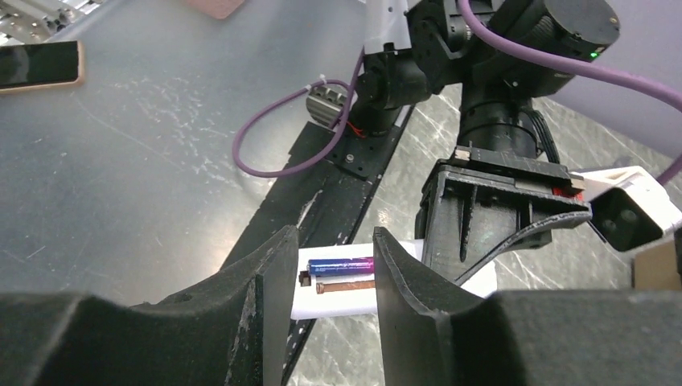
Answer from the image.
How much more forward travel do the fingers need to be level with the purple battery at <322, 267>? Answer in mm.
22
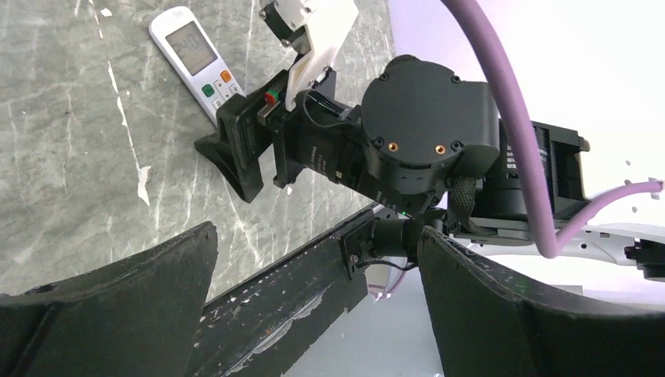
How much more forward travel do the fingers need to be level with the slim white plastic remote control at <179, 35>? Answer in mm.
201
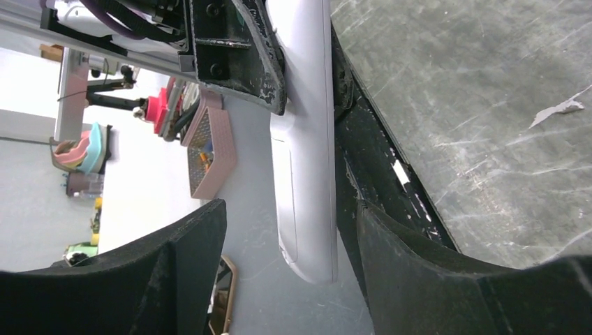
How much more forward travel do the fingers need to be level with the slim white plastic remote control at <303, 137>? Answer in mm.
9
